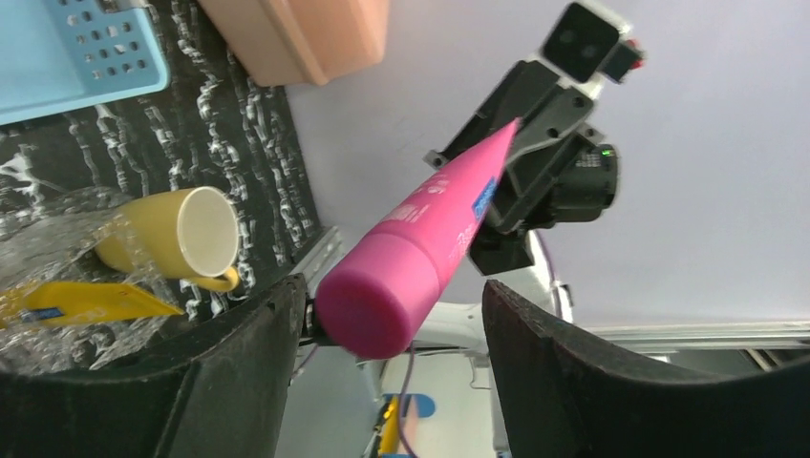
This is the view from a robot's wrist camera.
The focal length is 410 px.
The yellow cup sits 10.0 in from the gripper's fingertips.
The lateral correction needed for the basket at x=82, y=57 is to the left.
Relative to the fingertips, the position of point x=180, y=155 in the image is higher.
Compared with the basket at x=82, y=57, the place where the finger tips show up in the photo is lower.
